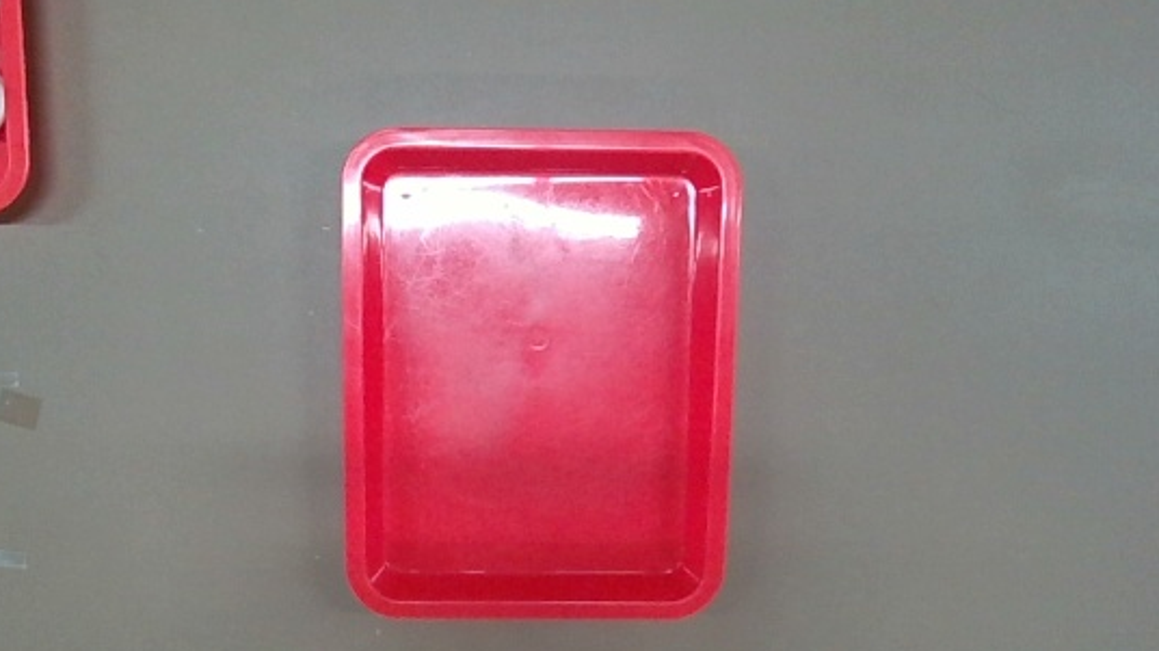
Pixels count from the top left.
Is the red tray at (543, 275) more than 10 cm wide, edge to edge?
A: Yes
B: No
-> A
